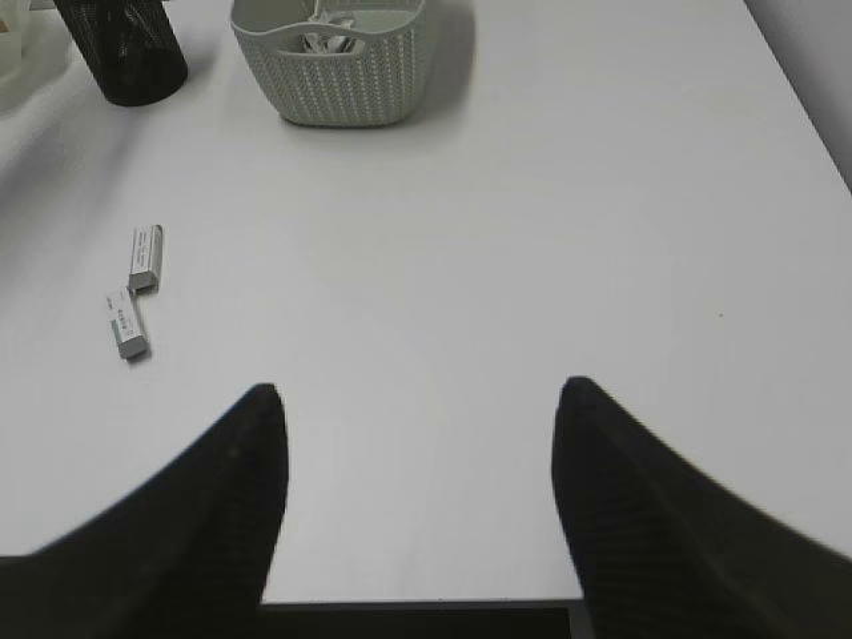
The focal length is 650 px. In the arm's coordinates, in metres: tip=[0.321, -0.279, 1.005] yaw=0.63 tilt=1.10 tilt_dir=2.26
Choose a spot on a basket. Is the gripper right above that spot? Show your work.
Basket: at (349, 63)
Spot straight below the gripper: below the image
Gap right in the image ~ -0.061 m
Gap up in the image ~ 0.369 m
Image right, in the arm's axes = (cos(yaw), sin(yaw)) = (cos(0.63), sin(0.63)) = (0.808, 0.589)
Image up, in the arm's axes = (-sin(yaw), cos(yaw)) = (-0.589, 0.808)
Move = gap right * image right + gap up * image up = -0.061 * (0.808, 0.589) + 0.369 * (-0.589, 0.808) = (-0.267, 0.262) m
New position = tip + move = (0.321, -0.279) + (-0.267, 0.262) = (0.054, -0.017) m
Length of the move = sqrt((-0.267)**2 + 0.262**2) = 0.374 m
Lined up (within 0.02 m)? 0.374 >= 0.02, so no
